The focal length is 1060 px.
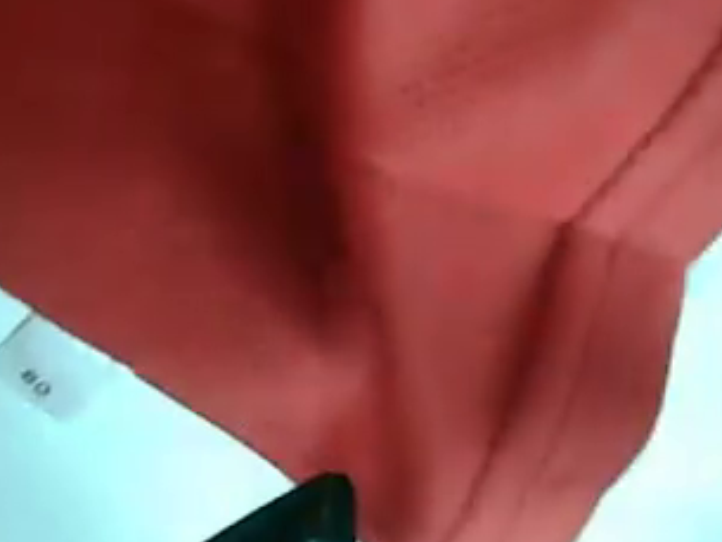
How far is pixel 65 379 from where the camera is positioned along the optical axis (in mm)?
184

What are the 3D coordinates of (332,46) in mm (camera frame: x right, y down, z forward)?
(-3, -27, 135)

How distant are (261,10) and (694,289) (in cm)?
6.8

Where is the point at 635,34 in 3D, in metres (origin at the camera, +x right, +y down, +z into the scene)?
(0.032, -0.027, 0.125)

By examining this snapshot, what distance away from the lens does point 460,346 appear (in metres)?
0.150

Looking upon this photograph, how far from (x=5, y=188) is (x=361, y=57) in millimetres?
57

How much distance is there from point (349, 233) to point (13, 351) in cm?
6.9

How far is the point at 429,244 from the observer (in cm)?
14.6

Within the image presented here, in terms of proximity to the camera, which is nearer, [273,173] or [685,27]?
[685,27]

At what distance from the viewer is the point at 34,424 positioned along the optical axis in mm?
192

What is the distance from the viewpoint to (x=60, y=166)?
0.154 metres

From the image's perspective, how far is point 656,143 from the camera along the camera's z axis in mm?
132

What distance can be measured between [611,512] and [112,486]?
9.1 centimetres

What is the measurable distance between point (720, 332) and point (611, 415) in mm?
19

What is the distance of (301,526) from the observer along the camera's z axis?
0.396 feet

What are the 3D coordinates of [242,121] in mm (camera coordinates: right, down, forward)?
(-16, -20, 147)

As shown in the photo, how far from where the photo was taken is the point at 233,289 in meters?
0.159

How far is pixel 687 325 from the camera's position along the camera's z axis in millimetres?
149

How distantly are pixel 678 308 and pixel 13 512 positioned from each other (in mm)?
135
